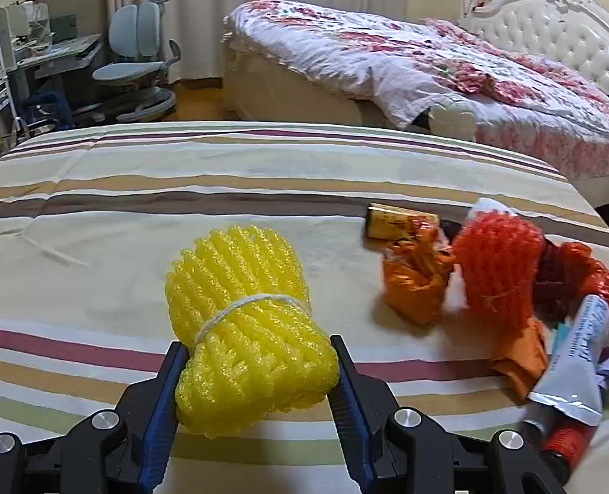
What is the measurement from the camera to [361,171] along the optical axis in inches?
12.85

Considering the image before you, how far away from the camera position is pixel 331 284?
0.700 feet

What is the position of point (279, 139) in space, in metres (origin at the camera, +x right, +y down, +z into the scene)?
(-0.024, -0.114, 0.370)

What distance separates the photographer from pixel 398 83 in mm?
648

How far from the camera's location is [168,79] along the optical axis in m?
2.401

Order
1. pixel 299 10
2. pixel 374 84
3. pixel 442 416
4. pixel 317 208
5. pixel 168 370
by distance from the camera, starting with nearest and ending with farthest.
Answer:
1. pixel 168 370
2. pixel 442 416
3. pixel 317 208
4. pixel 374 84
5. pixel 299 10

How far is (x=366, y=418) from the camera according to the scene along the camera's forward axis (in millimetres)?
78

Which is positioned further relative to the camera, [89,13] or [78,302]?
[89,13]

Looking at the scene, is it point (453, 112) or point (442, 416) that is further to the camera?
point (453, 112)

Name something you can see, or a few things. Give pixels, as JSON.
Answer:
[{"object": "yellow foam net", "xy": [244, 325]}]

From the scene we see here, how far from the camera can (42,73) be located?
1366 mm

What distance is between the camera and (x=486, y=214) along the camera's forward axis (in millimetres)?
171

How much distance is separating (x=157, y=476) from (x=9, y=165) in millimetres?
433

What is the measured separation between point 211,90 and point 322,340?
9.086 feet

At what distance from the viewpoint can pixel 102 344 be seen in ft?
0.534

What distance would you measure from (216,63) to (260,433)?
112.08 inches

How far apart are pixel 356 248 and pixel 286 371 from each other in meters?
0.160

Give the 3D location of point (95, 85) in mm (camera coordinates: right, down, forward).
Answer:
(-1464, -1199, 2102)
